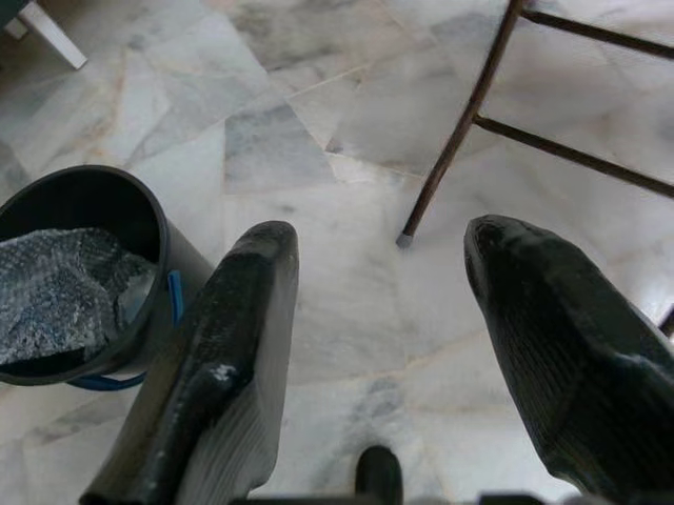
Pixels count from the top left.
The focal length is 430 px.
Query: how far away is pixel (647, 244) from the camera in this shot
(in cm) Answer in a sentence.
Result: I'd say 74 cm.
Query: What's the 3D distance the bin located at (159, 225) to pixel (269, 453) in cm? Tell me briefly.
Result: roughly 52 cm
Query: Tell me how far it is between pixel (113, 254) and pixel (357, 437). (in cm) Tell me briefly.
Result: Roughly 51 cm.
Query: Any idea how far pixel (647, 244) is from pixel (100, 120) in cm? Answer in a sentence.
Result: My estimate is 116 cm.
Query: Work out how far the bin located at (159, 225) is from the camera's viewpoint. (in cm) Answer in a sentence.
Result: I'd say 55 cm.
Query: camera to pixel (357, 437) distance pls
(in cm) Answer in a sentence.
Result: Its depth is about 69 cm.
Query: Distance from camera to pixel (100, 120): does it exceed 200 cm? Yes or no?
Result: No
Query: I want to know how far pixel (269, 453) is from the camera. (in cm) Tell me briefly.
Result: Roughly 7 cm.
